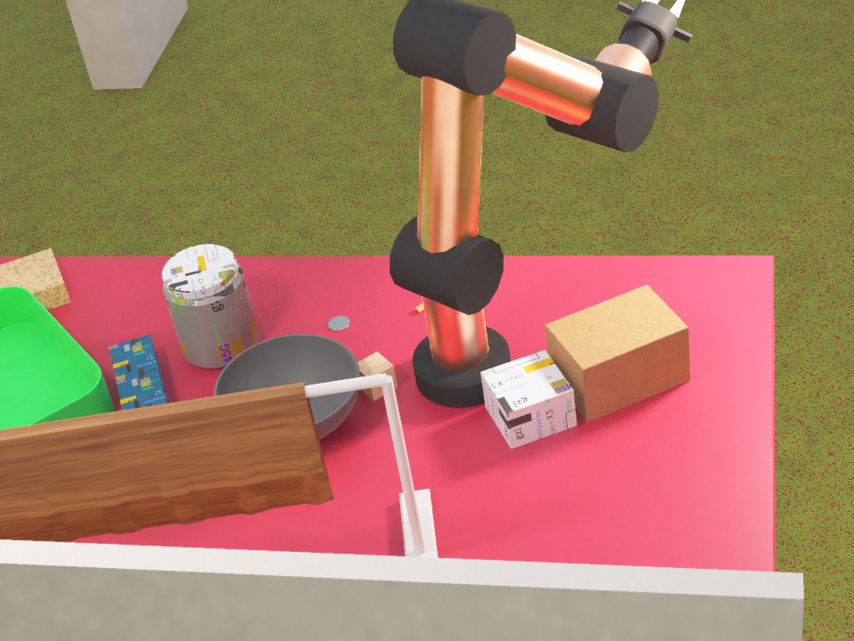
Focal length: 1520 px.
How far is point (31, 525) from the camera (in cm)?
138.1
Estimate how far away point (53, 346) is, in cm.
175.7
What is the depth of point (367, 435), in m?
1.58
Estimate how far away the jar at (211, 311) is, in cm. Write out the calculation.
Physical span ≈ 13.4 cm
Edges: (192, 246), (227, 363)
Span in the image = √((227 − 192)² + (363 − 246)²) = 122 px
Depth = focal length × physical span / span in the image = 1520 × 13.4 / 122 = 167.0 cm
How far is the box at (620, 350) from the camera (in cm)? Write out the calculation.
Physical span ≈ 13.3 cm
Edges: (563, 374), (685, 324)
Span in the image = √((685 − 563)² + (374 − 324)²) = 132 px
Depth = focal length × physical span / span in the image = 1520 × 13.3 / 132 = 153.2 cm
